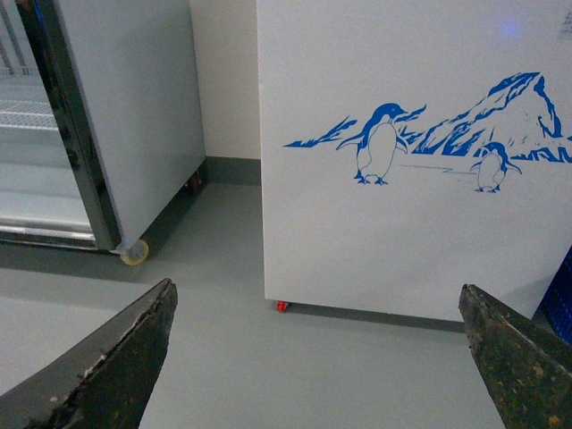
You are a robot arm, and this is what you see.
**If we only count the gripper's forward direction, how far is the penguin decal at pixel 378,140 from the fingertips?**
42.2 centimetres.

**The penguin decal at pixel 378,140, left or right of the fingertips, and how much?**
12.5 centimetres right.

